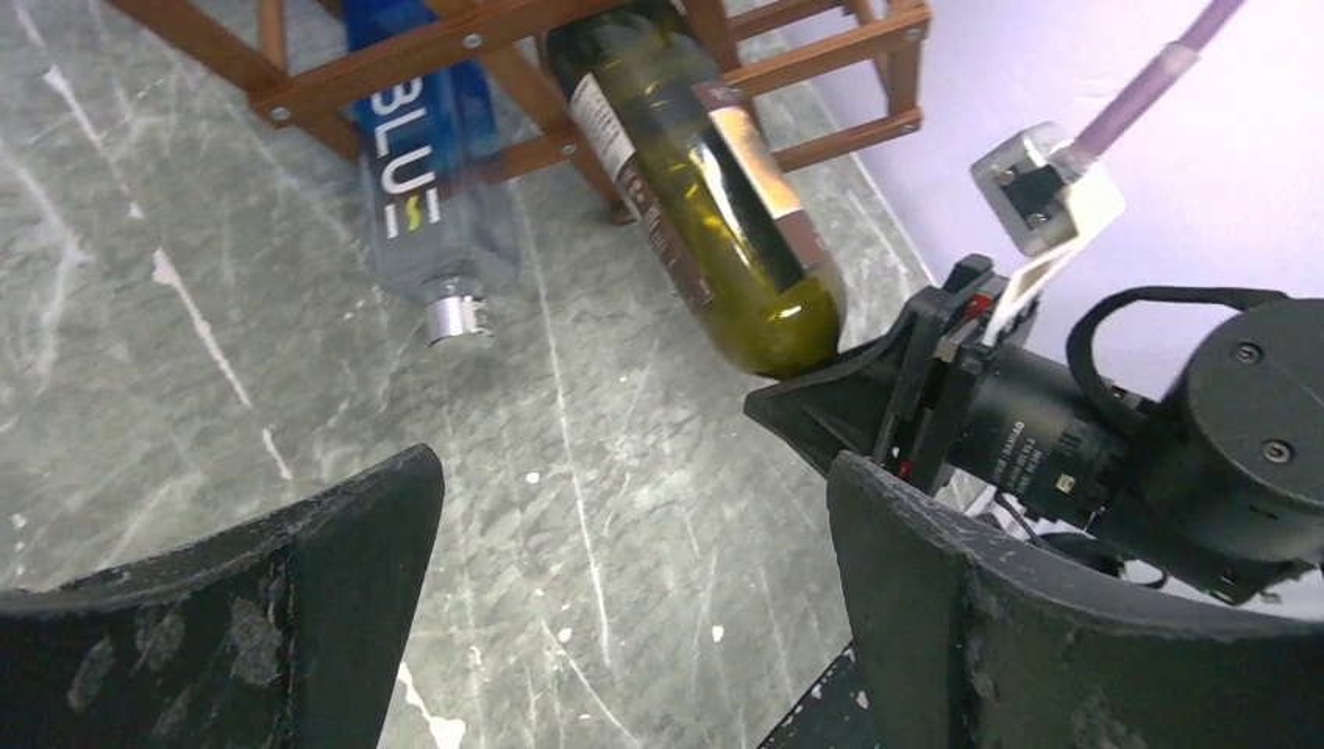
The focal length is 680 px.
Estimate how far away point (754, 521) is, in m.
0.488
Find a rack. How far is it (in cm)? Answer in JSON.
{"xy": [295, 100], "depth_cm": 32.5}
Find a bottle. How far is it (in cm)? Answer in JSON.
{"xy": [664, 120], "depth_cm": 31.7}
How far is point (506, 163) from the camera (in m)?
0.405
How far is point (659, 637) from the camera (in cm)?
42.3
